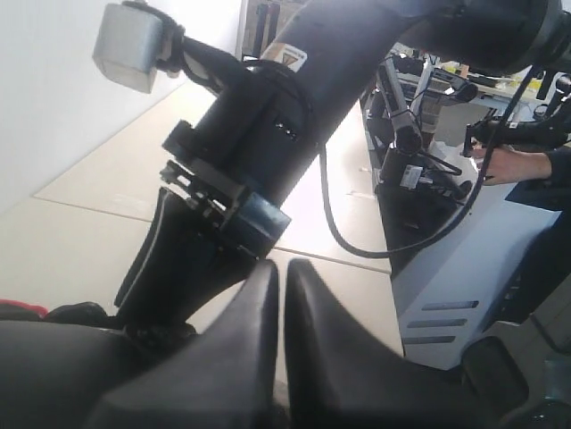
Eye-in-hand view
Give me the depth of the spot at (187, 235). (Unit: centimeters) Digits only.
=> 25.7
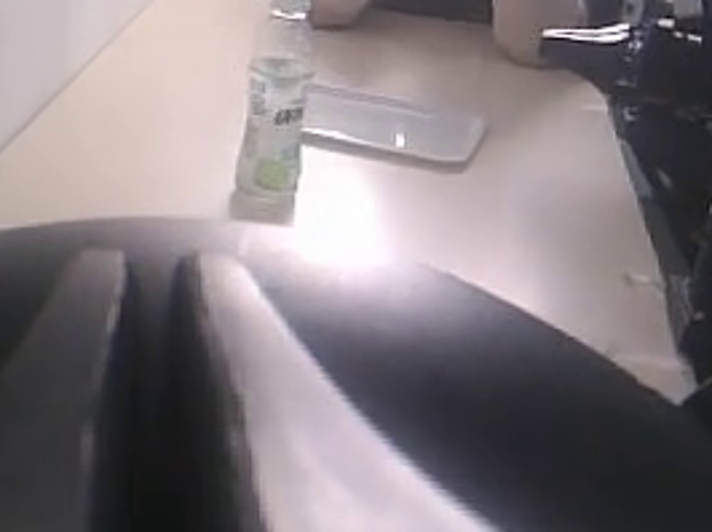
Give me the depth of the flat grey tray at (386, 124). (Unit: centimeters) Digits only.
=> 160.6
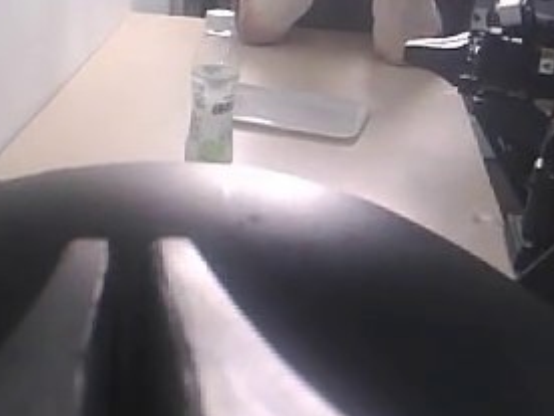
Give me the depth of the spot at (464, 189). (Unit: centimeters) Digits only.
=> 136.4
